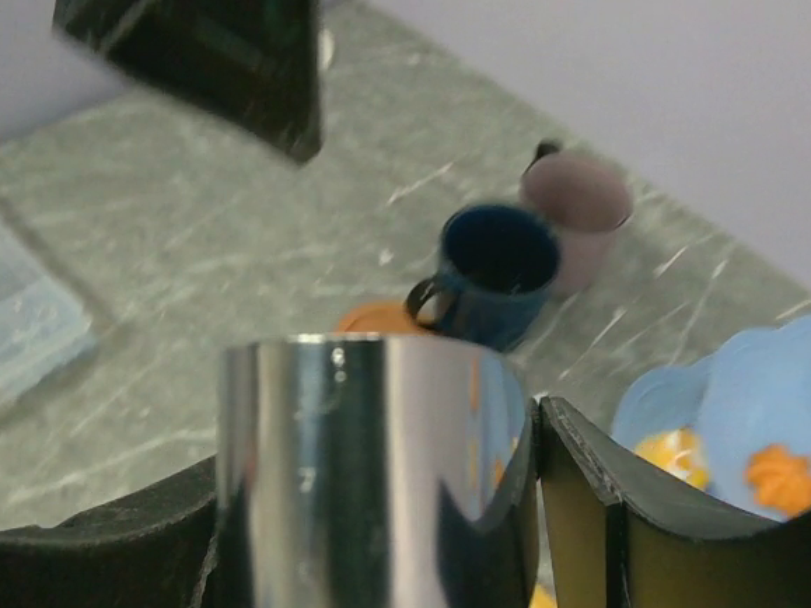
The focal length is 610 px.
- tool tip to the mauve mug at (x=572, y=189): 16.0 inches.
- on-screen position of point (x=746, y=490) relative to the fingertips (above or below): Below.
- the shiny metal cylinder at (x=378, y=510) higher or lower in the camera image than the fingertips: Lower.
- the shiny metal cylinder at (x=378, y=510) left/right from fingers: 0.2 inches to the left.
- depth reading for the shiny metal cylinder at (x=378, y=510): 3.3 inches.
